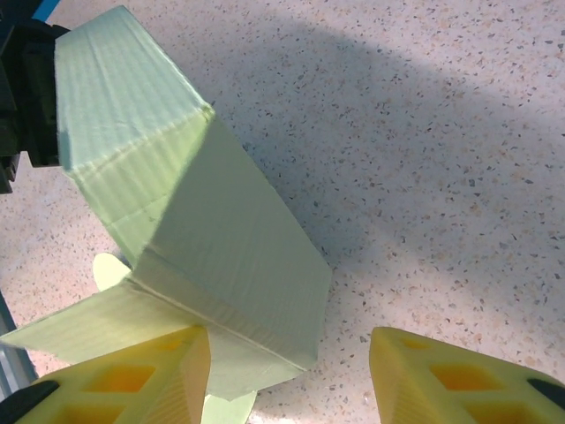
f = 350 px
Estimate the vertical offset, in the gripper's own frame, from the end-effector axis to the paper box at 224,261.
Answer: 0.021 meters up.
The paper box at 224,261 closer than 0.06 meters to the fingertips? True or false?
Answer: True.
